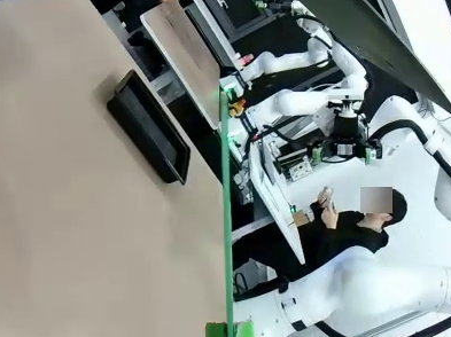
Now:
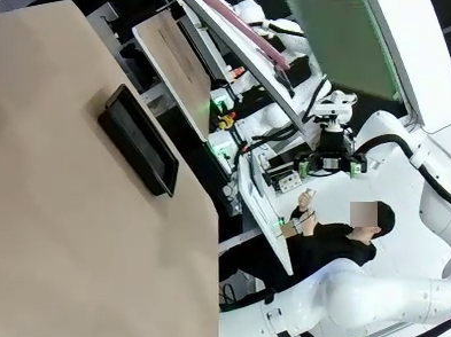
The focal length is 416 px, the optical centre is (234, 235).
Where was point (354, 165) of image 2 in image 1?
[369, 151]
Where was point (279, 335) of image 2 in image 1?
[294, 324]
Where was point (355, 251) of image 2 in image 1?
[367, 239]
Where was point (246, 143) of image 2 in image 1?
[256, 131]
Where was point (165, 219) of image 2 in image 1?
[177, 207]
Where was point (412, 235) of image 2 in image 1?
[427, 223]
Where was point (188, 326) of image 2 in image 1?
[202, 317]
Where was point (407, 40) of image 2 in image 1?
[418, 27]
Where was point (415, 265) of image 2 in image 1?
[428, 253]
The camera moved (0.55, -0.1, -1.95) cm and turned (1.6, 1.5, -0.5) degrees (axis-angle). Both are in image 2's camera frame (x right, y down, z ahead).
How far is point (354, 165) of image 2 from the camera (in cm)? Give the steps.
In image 1: (369, 151)
Lens distortion: too large to triangulate
Estimated depth ~ 83.8 cm
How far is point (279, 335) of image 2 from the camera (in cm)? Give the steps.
In image 1: (294, 324)
Lens distortion: small
Corrected for the turn = (294, 324) rotated by (-1.6, -1.5, 0.5) degrees = (282, 336)
Disparity in x = 282 - 279 = 3 px, too small to triangulate
Estimated depth ~ 94.2 cm
